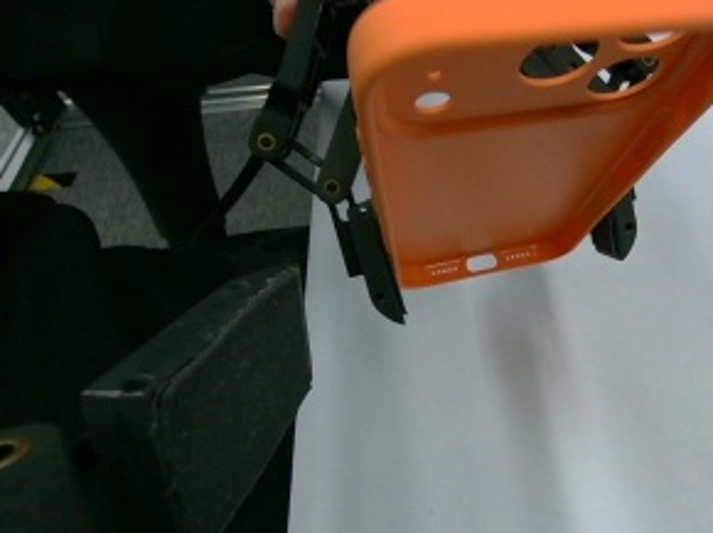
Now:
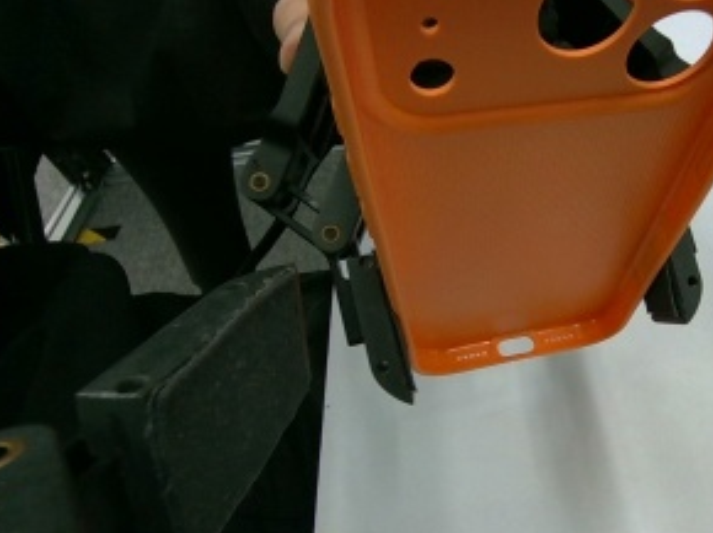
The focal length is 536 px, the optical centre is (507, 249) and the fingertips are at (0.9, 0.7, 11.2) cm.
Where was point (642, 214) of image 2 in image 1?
[592, 176]
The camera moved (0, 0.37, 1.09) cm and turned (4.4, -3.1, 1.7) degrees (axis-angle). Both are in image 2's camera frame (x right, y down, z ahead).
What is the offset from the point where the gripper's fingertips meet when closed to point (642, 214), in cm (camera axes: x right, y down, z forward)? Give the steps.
Same point in image 1: (592, 176)
Lens distortion: too large to triangulate
Depth by eye ≈ 13.4 cm
Right of the camera = (x − centre x) × depth ÷ focal length = (642 − 507) × 13.4 ÷ 536 = 3.4 cm
Down from the camera = (y − centre y) × depth ÷ focal length = (214 − 249) × 13.4 ÷ 536 = -0.9 cm
Offset = (right, down, depth) − fingertips = (3.4, -0.9, 13.4) − (0.9, 0.7, 11.2) = (2.5, -1.6, 2.2) cm
If I closed now, would that point be between the fingertips? no
